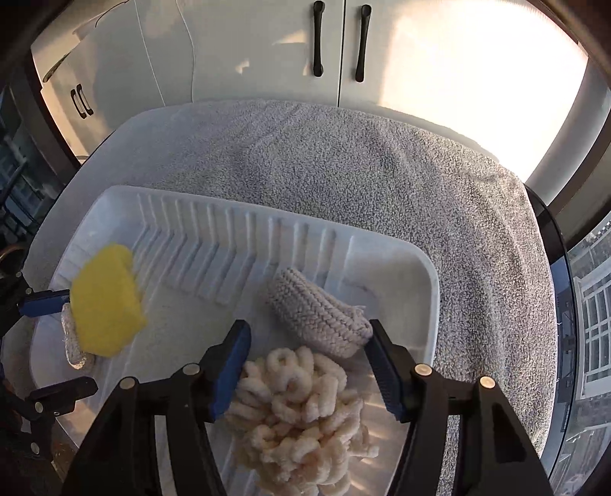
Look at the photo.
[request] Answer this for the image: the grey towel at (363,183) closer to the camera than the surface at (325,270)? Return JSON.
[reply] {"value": false}
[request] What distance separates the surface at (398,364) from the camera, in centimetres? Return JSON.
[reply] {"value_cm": 7.9}
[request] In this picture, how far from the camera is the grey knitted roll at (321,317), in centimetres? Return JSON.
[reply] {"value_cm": 10.5}
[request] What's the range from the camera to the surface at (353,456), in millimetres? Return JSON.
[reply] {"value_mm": 79}
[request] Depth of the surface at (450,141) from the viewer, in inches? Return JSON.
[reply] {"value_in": 8.6}
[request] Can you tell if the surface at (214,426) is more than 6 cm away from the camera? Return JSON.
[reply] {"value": true}
